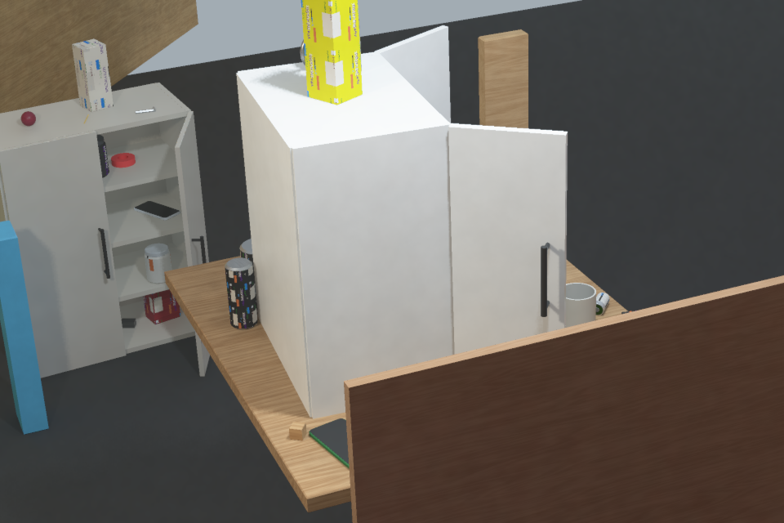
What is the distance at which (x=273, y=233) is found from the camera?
2.756 m

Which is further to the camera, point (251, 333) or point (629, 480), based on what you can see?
point (251, 333)

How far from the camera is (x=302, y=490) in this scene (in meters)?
2.526

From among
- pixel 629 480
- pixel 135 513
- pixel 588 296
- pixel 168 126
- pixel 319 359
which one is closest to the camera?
pixel 629 480

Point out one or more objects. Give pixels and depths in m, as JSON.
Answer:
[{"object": "block", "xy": [297, 431], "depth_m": 2.651}, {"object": "battery", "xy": [601, 302], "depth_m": 3.011}]

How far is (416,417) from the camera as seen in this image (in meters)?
2.180

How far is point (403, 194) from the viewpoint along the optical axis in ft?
8.503

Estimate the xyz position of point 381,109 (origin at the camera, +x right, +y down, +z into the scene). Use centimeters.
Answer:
(-1.7, -25.7, 264.0)

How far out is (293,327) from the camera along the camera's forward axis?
2.729m

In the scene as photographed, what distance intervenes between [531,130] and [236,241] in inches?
119.70

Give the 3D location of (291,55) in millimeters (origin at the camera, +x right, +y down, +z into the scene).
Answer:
(-471, -960, 7266)

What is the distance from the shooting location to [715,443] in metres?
2.420

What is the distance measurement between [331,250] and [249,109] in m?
0.349

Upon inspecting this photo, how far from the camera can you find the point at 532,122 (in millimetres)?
6369

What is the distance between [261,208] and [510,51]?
1.449 meters

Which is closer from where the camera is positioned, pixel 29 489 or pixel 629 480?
pixel 629 480

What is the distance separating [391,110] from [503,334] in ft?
1.424

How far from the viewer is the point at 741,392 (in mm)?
2397
